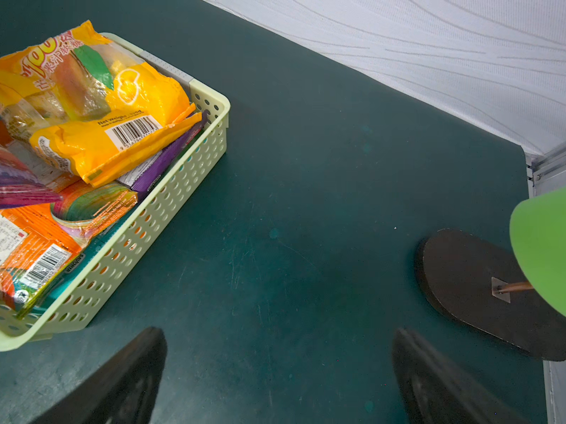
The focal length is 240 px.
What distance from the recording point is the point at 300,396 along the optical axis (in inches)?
10.39

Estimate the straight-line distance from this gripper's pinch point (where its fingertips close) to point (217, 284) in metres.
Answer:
0.215

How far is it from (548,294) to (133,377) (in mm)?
243

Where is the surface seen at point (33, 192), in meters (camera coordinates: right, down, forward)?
(-0.214, -0.016, 0.196)

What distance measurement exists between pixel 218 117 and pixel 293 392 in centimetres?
30.8

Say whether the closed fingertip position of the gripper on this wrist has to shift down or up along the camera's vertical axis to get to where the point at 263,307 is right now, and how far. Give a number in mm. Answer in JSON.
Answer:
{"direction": "down", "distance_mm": 60}

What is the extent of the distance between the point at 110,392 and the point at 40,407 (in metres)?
0.260

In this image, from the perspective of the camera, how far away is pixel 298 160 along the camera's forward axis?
15.34 inches

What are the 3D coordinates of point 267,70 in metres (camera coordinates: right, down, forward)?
(-0.031, -0.263, 0.466)

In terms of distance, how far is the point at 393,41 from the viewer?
44.3 centimetres

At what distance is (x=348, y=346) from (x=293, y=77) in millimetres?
442

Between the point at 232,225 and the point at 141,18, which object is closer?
the point at 232,225

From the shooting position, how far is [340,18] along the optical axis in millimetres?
450

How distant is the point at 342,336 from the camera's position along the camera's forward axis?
29.6cm

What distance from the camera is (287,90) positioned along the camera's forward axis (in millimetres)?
452

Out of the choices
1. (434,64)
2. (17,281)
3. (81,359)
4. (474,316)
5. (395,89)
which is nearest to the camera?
(17,281)

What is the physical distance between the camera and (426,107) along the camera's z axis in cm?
50.2

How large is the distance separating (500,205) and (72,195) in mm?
626

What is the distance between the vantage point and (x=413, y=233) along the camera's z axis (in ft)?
1.229

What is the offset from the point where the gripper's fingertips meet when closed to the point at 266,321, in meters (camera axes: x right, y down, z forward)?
(-0.017, 0.073, 0.191)

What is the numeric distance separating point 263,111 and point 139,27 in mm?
305

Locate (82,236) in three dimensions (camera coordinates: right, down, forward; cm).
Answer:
(-19.5, 2.2, 22.5)

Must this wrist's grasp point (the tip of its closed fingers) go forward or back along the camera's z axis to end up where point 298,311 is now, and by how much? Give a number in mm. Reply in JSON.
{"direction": "forward", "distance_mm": 202}

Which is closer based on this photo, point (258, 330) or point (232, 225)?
point (258, 330)

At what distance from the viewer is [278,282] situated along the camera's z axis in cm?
30.7

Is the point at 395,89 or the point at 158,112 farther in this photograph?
the point at 395,89

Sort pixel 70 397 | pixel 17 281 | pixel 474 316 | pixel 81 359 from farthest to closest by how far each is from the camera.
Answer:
pixel 474 316, pixel 81 359, pixel 17 281, pixel 70 397
